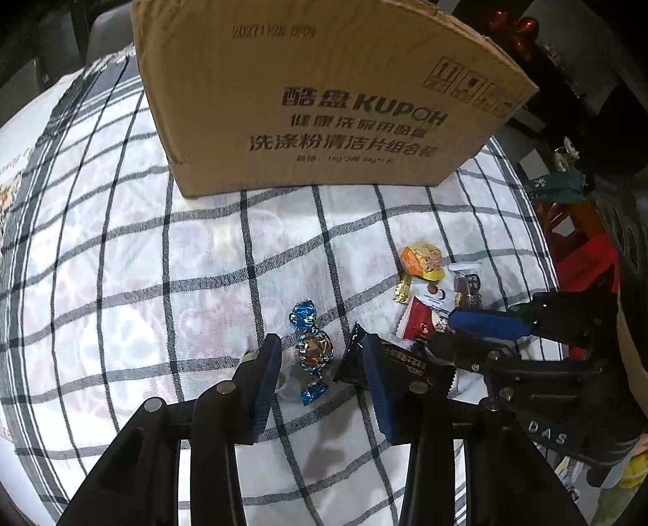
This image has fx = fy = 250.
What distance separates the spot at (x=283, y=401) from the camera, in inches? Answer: Roughly 5.6in
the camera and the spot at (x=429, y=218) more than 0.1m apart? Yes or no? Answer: Yes
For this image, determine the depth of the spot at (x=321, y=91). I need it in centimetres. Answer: Roughly 10.5cm
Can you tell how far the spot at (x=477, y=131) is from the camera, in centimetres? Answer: Roughly 14.5cm
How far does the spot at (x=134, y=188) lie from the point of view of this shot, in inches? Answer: Roughly 6.3in
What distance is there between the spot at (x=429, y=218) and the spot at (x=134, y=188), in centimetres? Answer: Roughly 26.2cm
